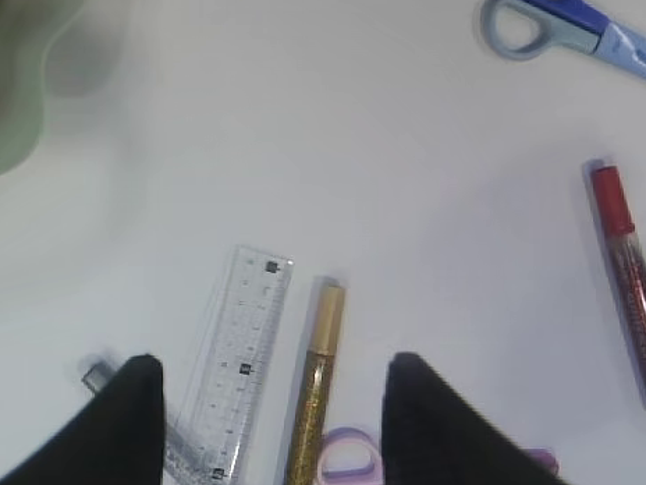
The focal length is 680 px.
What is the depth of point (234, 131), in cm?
32.4
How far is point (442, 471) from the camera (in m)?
0.087
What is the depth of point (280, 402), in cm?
33.5
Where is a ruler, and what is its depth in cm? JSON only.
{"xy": [216, 418], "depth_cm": 33.2}
